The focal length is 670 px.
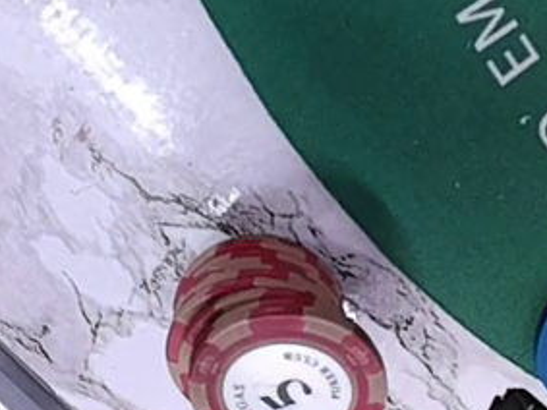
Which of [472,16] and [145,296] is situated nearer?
[472,16]

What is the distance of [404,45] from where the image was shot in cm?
13.1

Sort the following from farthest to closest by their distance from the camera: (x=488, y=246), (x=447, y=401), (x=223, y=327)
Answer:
(x=447, y=401) > (x=488, y=246) > (x=223, y=327)

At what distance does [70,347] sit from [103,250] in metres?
0.034

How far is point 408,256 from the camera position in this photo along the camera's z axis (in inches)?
5.91

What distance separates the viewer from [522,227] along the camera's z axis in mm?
145

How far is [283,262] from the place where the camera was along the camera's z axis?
144 millimetres

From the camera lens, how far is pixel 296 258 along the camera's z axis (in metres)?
0.147

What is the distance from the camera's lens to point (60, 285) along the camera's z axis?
0.165 meters

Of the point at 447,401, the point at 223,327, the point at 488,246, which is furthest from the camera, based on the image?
the point at 447,401

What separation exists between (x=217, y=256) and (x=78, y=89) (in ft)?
0.159

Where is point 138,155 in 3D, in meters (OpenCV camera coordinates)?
(-0.031, -0.011, 0.148)

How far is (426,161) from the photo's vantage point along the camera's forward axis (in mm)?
141

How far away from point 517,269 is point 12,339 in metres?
0.133

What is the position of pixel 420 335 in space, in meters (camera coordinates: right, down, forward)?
(0.036, 0.033, 0.162)

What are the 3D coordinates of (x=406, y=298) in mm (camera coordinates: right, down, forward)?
(32, 23, 158)

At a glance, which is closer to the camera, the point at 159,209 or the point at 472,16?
the point at 472,16

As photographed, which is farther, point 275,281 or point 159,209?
point 159,209

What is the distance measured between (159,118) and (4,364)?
0.305 feet

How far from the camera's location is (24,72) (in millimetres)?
143

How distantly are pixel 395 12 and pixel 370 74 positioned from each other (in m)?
0.014

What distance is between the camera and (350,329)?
0.409 feet

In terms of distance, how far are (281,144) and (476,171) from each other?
0.043 m
